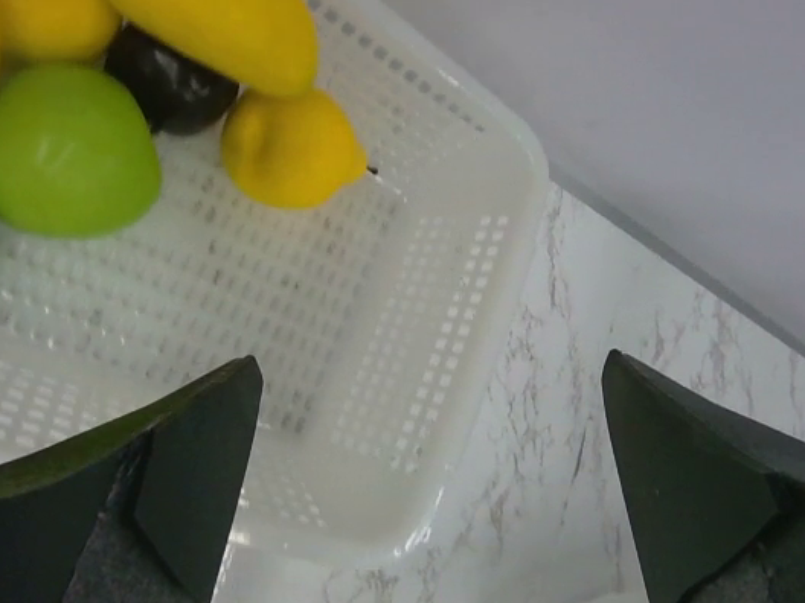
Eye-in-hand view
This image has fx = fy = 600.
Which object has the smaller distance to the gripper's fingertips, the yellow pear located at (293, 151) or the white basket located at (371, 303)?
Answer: the yellow pear
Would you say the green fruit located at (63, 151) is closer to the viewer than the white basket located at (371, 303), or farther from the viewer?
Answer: closer
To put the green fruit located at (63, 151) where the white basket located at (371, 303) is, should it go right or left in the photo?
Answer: right
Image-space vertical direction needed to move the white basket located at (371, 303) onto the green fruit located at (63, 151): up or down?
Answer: up
